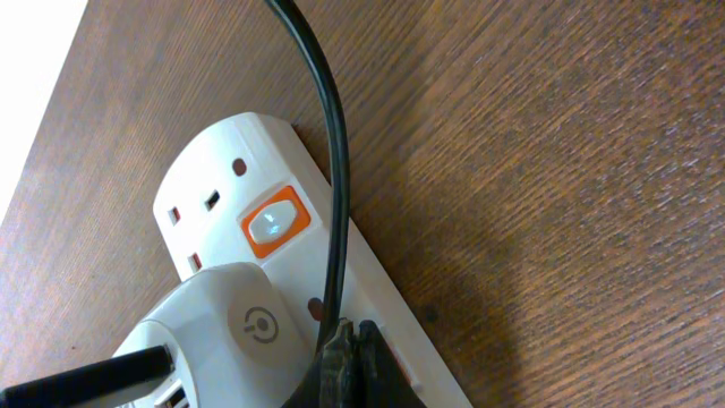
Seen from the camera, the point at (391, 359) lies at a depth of 7.1 centimetres.
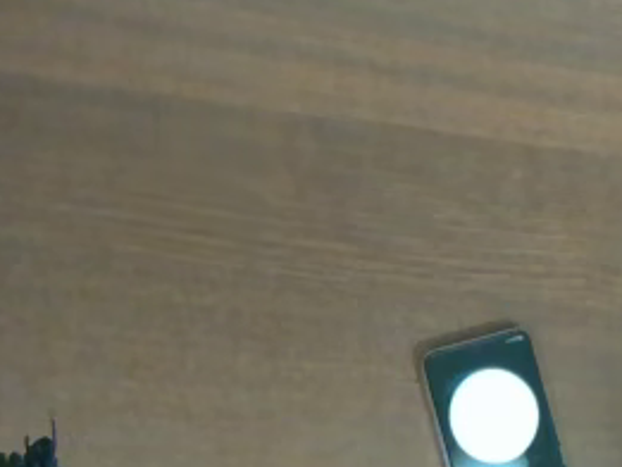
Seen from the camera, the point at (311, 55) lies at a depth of 51.3 centimetres.
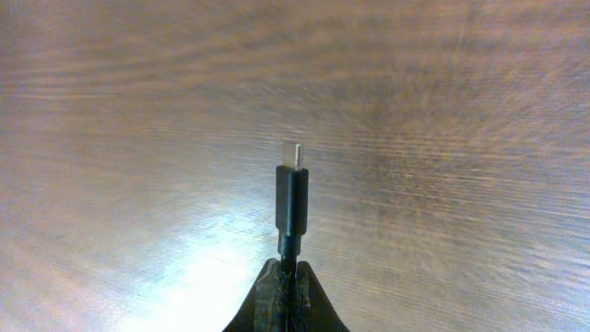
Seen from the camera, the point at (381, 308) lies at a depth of 12.2 centimetres.
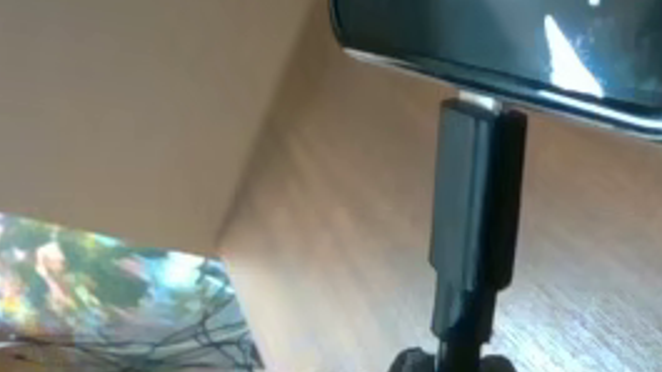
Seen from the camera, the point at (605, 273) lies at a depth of 41.6 centimetres.
